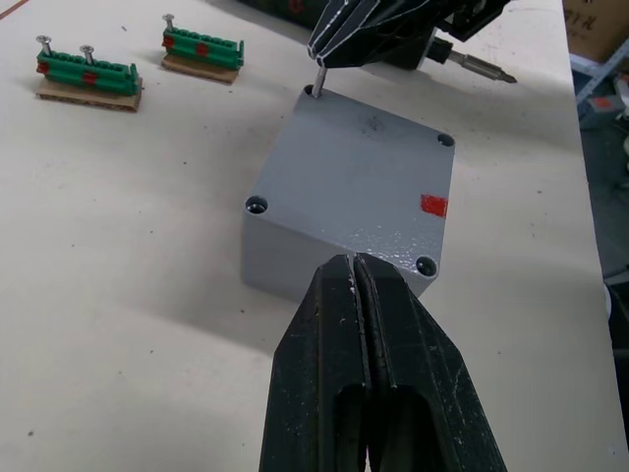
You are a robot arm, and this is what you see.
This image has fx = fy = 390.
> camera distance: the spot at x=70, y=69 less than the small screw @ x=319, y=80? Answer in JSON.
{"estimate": false}
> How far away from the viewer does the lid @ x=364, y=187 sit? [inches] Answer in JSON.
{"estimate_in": 5.6}
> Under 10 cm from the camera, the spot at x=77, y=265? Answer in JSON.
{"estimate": false}
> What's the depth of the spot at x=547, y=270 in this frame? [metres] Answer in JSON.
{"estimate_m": 0.208}
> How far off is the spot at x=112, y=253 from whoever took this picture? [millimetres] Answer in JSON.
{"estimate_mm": 164}
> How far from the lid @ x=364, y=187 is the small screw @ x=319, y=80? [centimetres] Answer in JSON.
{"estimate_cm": 5.1}
